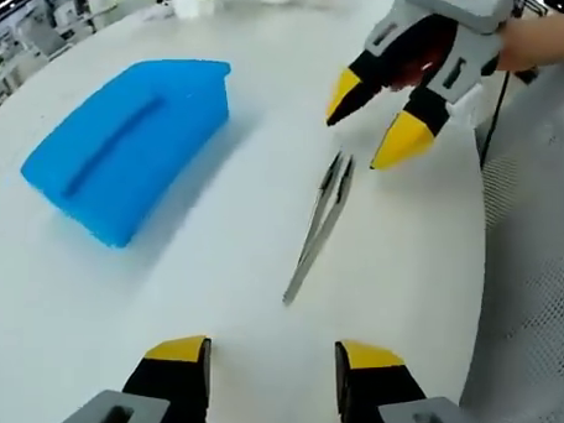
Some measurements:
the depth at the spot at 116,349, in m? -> around 0.118 m
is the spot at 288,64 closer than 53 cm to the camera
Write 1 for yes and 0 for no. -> 1
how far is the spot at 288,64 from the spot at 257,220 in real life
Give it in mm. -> around 236 mm
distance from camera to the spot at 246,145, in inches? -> around 8.2 in
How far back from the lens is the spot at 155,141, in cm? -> around 21.2 cm
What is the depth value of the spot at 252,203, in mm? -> around 177 mm
